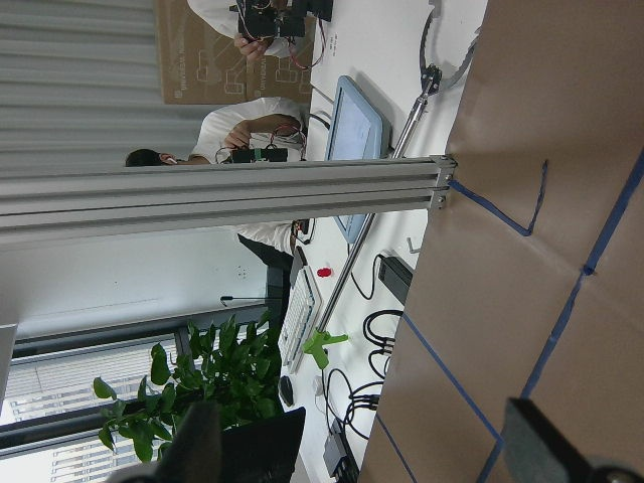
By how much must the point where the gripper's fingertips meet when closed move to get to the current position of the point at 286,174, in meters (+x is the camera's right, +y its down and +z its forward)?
(-0.052, -0.129, 0.340)

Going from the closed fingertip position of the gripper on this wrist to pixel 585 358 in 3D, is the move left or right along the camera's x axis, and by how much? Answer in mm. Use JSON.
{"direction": "right", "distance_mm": 236}

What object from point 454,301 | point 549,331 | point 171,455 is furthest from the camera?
point 454,301

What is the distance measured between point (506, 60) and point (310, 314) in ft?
3.057

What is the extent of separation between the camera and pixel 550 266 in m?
0.469

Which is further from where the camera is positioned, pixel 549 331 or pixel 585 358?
pixel 549 331

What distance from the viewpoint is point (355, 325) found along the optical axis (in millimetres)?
1086

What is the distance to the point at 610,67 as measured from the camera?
39.3 cm

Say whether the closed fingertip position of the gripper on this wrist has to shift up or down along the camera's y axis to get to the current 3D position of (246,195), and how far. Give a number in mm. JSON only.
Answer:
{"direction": "up", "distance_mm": 106}

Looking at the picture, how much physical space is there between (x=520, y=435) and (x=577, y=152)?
0.373 meters

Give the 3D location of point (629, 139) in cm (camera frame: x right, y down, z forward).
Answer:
(25.1, -8.4, 38.4)

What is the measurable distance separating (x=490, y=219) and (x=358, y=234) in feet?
1.251

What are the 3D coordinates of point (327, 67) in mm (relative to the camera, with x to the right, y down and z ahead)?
(8, -408, 1100)

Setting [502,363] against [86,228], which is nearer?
[86,228]

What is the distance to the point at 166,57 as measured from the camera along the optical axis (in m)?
2.649

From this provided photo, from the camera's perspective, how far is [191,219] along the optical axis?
0.485 metres

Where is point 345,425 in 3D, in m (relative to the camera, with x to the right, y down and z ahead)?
(0.053, 0.456, 1.162)

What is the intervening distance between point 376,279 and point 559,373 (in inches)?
20.31

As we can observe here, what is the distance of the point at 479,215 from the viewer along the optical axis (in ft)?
1.827

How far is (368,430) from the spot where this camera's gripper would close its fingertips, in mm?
931

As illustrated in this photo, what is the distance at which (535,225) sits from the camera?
48.2 centimetres

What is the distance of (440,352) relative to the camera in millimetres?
661

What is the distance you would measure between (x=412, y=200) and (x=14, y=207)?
1.382 ft

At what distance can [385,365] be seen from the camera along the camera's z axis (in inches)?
35.84

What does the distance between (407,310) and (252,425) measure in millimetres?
486

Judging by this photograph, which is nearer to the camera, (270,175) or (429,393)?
(270,175)

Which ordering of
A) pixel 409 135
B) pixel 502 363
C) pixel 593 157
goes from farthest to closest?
1. pixel 409 135
2. pixel 502 363
3. pixel 593 157
